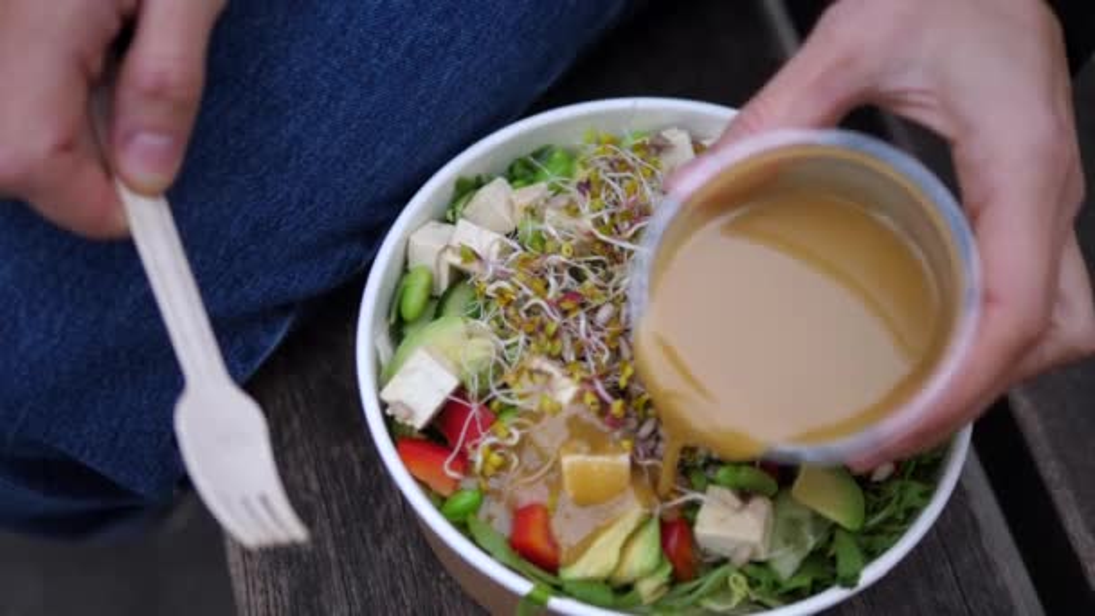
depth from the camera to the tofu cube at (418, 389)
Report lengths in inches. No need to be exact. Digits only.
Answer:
18
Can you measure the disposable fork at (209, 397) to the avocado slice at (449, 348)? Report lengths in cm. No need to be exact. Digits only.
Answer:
8
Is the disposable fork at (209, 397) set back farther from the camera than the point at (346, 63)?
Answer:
no
